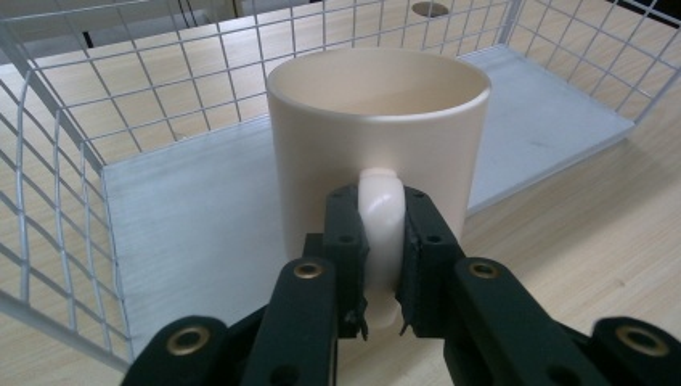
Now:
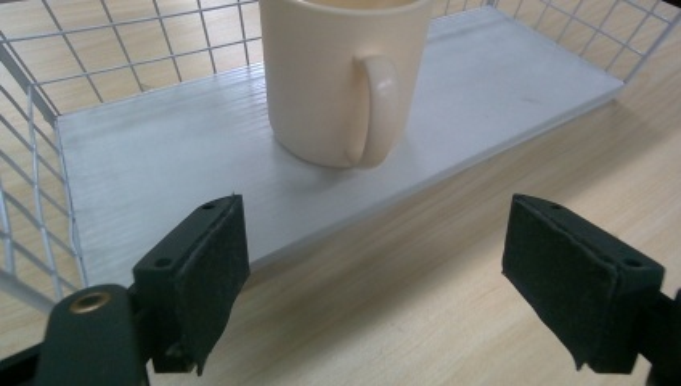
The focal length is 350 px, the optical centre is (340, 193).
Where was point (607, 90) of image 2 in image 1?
[617, 132]
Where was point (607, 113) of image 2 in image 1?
[618, 153]
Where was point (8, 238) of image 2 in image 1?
[71, 297]
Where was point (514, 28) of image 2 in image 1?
[525, 67]
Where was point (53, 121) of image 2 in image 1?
[99, 170]
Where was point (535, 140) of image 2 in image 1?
[544, 183]
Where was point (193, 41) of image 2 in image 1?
[221, 86]
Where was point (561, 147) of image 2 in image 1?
[569, 189]
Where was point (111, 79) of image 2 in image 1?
[148, 126]
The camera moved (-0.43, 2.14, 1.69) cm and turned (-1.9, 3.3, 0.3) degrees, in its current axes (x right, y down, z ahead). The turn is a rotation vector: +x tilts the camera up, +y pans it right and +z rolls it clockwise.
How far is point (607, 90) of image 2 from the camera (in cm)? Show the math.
In image 1: (617, 132)
Lens distortion: small
Without the rotation = (617, 132) rotated by (1.9, -3.3, -0.3) degrees = (587, 121)
Disparity in y = 121 - 90 = 31 px
Pixels from centre = 121 - 193 = -72 px
Depth = (focal length * move down - pixels from centre * move ahead) / disparity = (350 * 2.14 - (-72) * 1.69) / 31 = (749 - (-121.68)) / 31 = 870.68 / 31 = 28.1 cm
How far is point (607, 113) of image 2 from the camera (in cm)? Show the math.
In image 1: (618, 153)
Lens distortion: small
Without the rotation = (618, 153) rotated by (1.9, -3.3, -0.3) degrees = (587, 142)
Disparity in y = 142 - 113 = 29 px
Pixels from centre = 142 - 193 = -51 px
Depth = (focal length * move down - pixels from centre * move ahead) / disparity = (350 * 2.14 - (-51) * 1.69) / 29 = (749 - (-86.19)) / 29 = 835.19 / 29 = 28.8 cm
